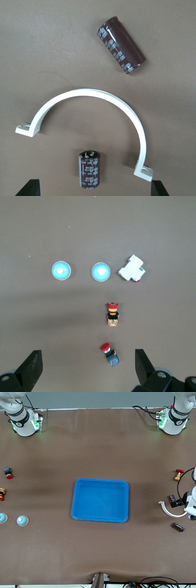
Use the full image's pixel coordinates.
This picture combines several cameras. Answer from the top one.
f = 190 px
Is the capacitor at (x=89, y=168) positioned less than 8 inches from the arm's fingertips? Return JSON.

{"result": true}

